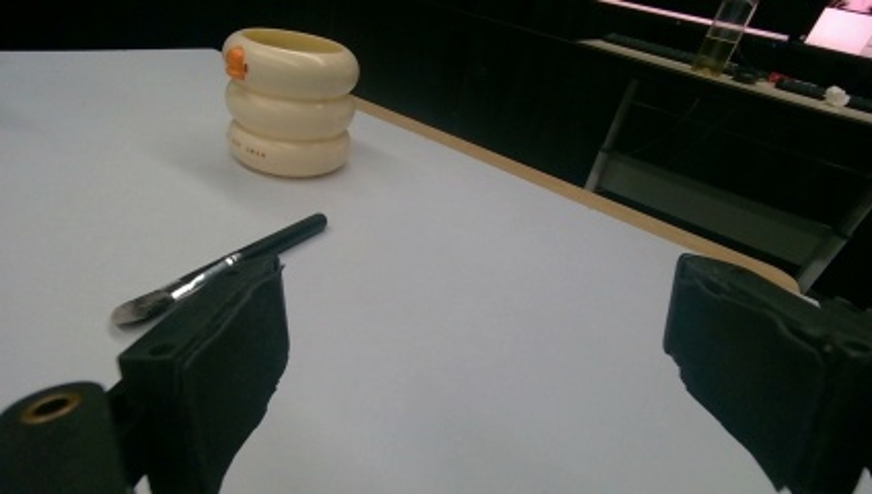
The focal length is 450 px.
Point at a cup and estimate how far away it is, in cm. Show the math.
Position in the image: (293, 68)
Opposite edges: (224, 97), (355, 110)
Size in the image = sqrt((355 - 224)^2 + (110 - 97)^2) = 132 px
Physical size ≈ 10.0 cm
Distance from the camera = focal length * physical size / size in the image = 450 * 10.0 / 132 = 34.1 cm
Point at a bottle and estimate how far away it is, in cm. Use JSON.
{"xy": [722, 48], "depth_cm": 109.2}
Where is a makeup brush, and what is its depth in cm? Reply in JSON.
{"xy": [155, 303], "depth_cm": 21.4}
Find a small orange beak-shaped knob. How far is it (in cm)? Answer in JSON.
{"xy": [235, 58], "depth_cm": 31.8}
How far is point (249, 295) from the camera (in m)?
0.078
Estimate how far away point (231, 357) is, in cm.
7.1
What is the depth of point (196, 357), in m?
0.062
